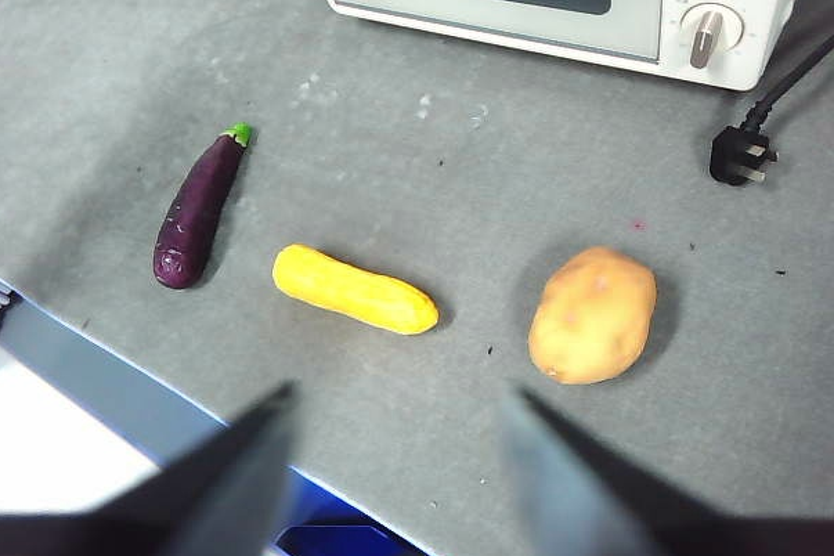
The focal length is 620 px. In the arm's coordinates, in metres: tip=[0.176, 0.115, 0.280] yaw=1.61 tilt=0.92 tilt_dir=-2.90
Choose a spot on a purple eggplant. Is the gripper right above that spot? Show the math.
Purple eggplant: at (187, 231)
Going straight down, the gripper lands at: (514, 546)
Gap right in the picture ≈ -0.236 m
Gap up in the picture ≈ 0.230 m
Picture right, in the arm's axes = (cos(yaw), sin(yaw)) = (cos(1.61), sin(1.61)) = (-0.039, 0.999)
Picture up, in the arm's axes = (-sin(yaw), cos(yaw)) = (-0.999, -0.039)
Move = gap right × picture right + gap up × picture up = -0.236 × (-0.039, 0.999) + 0.230 × (-0.999, -0.039) = (-0.221, -0.245) m
New position = tip + move = (0.176, 0.115) + (-0.221, -0.245) = (-0.045, -0.130) m
Length of the move = √((-0.221)² + (-0.245)²) = 0.330 m
Lined up (within 0.02 m)? 0.330 ≥ 0.02, so no
